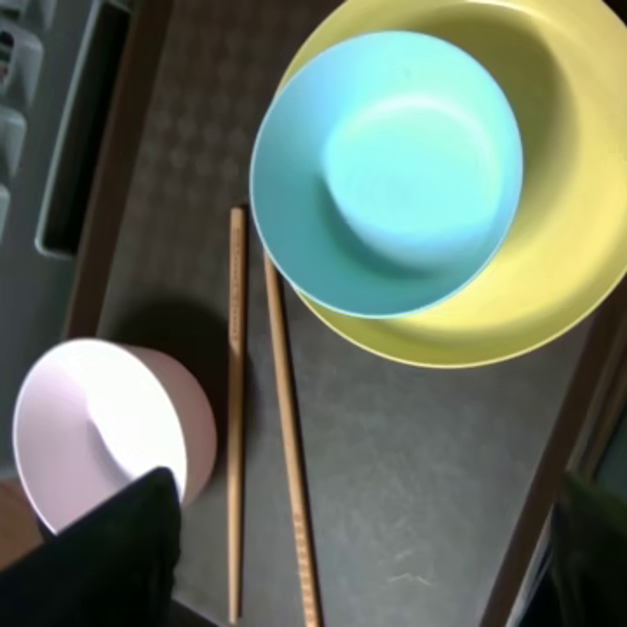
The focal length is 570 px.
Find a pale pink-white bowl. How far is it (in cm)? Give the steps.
Location: (114, 415)
Edges: (14, 447), (208, 405)
Size in the image = √((208 − 14)² + (447 − 405)²) = 198 px
Real size ≈ 11.3 cm
Distance from the camera = focal length × real size / size in the image = 570 × 11.3 / 198 = 32.5 cm
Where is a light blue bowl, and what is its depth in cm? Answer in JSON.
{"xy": [389, 155], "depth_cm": 28.3}
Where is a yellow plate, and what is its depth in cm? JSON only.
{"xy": [556, 46], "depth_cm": 25.5}
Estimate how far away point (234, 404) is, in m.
0.321
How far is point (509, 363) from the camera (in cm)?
27.2
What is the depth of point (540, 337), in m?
0.252
